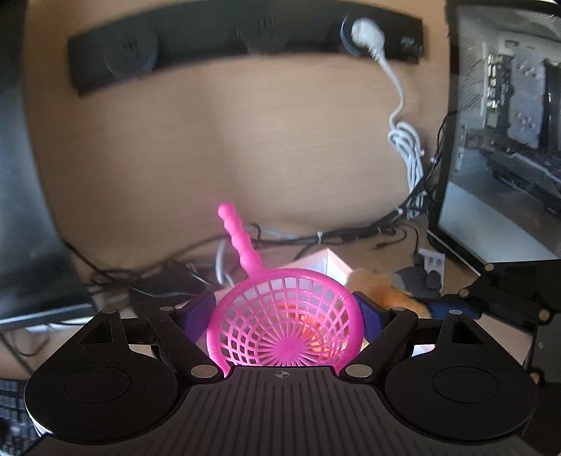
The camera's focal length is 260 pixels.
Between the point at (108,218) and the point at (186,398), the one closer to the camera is the point at (186,398).
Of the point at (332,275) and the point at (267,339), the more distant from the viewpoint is the point at (332,275).
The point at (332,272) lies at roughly 13.2 in from the camera.
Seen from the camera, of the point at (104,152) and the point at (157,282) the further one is the point at (157,282).
